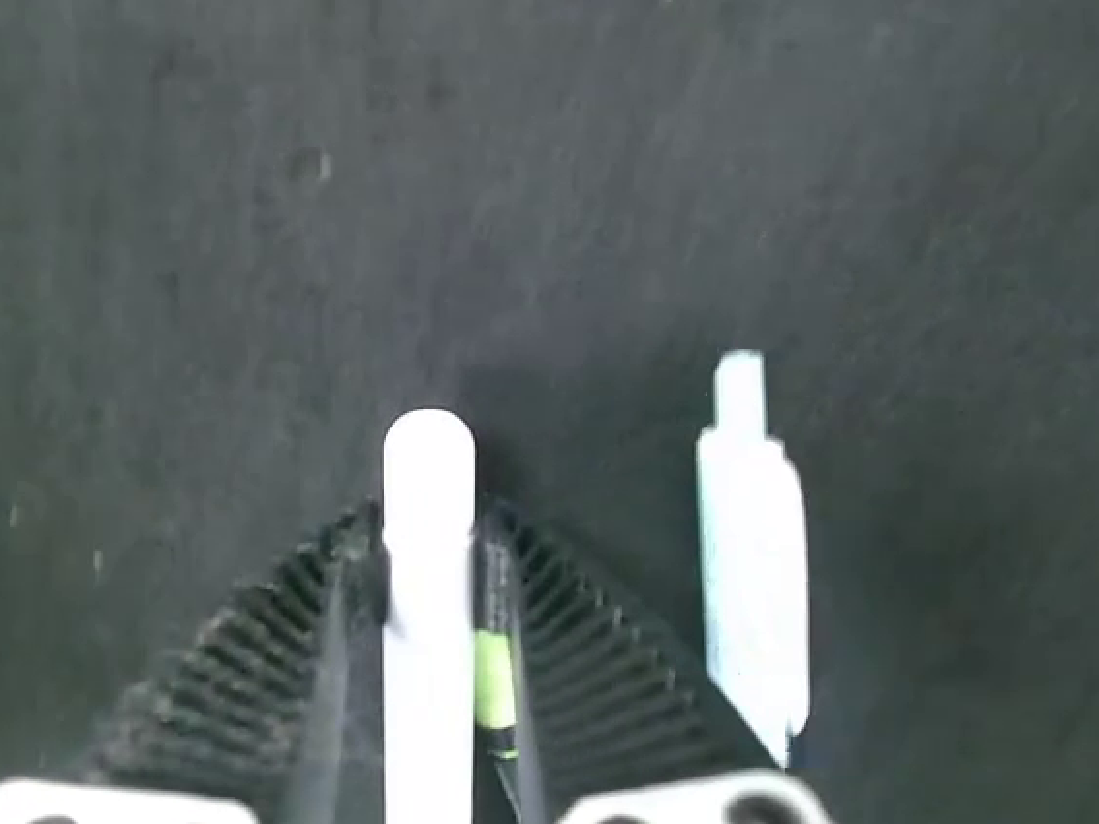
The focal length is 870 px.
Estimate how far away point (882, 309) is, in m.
0.12
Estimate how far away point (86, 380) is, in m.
0.12
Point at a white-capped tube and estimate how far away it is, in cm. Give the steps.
Position in the image: (427, 446)
Endpoints: (384, 650), (471, 650)
Size in the image = 471 − 384 = 87 px
Real size ≈ 1.3 cm
Distance = focal length × real size ÷ size in the image = 870 × 1.3 ÷ 87 = 13.0 cm
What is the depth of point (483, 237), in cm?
11.8
